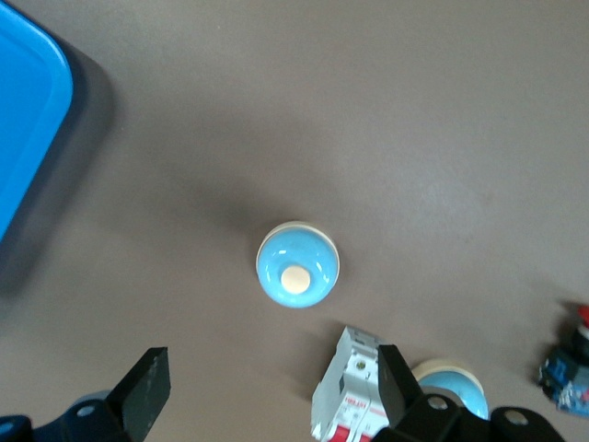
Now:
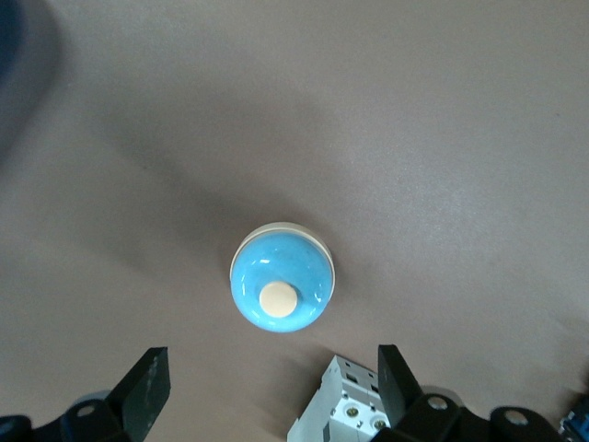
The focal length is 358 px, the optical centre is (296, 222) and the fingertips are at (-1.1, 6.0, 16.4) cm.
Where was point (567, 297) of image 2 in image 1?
[532, 264]
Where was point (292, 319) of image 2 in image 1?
[307, 295]
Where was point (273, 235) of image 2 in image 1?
[288, 231]
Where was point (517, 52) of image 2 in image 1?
[467, 72]
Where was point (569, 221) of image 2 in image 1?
[525, 202]
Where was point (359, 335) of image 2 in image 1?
[363, 308]
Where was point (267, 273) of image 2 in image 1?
[285, 260]
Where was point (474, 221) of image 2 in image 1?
[448, 208]
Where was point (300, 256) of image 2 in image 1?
[310, 246]
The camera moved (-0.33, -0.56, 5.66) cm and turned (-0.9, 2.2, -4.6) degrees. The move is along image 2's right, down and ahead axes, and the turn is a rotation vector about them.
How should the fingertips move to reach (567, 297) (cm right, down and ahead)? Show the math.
In image 1: (532, 264)
Lens distortion: small
Corrected for the turn = (532, 264) rotated by (0.9, -2.2, 4.6) degrees = (509, 275)
Shift in x = 509 - 567 = -58 px
Pixels from centre = 509 - 296 = 213 px
Depth = (focal length * move right - pixels from centre * move ahead) / shift = (358 * (-0.33) - 213 * 5.66) / (-58) = (-118.14 - 1205.58) / (-58) = -1323.72 / (-58) = 22.8 cm
Right of the camera ≈ 17.5 cm
Down from the camera ≈ 4.9 cm
From the fingertips = (right, down, depth) - fingertips = (17.5, 4.9, 22.8) - (-1.1, 6.0, 16.4) = (18.6, -1.1, 6.4) cm
Is that point where the fingertips would close? no
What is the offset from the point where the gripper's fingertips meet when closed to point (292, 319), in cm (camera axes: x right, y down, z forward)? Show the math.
In image 1: (307, 295)
Lens distortion: small
Corrected for the turn = (307, 295) rotated by (0.9, -2.2, 4.6) degrees = (288, 289)
Shift in y = 289 - 319 = -30 px
Pixels from centre = 289 - 222 = 67 px
Depth = (focal length * move down - pixels from centre * move ahead) / shift = (358 * (-0.56) - 67 * 5.66) / (-30) = (-200.48 - 379.22) / (-30) = -579.7 / (-30) = 19.3 cm
Right of the camera = (x - centre x) * depth / focal length = (292 - 296) * 19.3 / 358 = -0.2 cm
Down from the camera = (y - centre y) * depth / focal length = (319 - 222) * 19.3 / 358 = 5.2 cm
From the fingertips = (right, down, depth) - fingertips = (-0.2, 5.2, 19.3) - (-1.1, 6.0, 16.4) = (0.9, -0.8, 2.9) cm
Is that point where the fingertips would close? no
